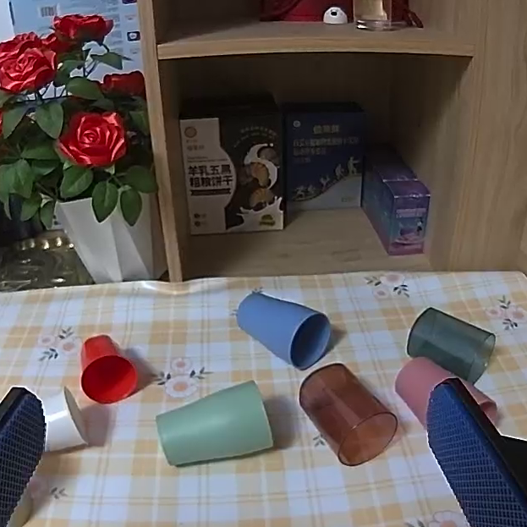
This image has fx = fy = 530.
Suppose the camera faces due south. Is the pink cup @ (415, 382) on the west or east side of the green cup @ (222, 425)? west
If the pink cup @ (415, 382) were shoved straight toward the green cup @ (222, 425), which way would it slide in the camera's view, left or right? left
